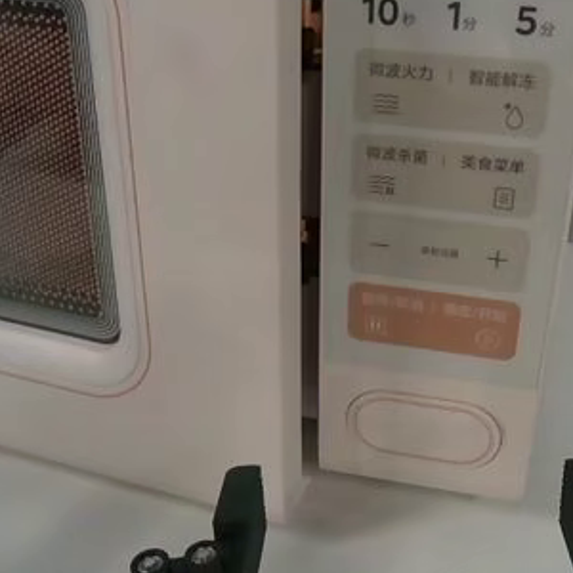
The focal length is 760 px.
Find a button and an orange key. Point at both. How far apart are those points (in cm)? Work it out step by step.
Button: at (426, 434), depth: about 28.2 cm
Orange key: at (434, 323), depth: about 26.2 cm
Gap across the image: about 4.4 cm
Depth gap = 28.2 - 26.2 = 2.0 cm
Distance = sqrt(gap across the image^2 + depth gap^2) = sqrt(4.4^2 + 2.0^2) = 4.8 cm
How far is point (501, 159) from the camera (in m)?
0.234
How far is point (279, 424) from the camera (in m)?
0.262
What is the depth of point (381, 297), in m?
0.262
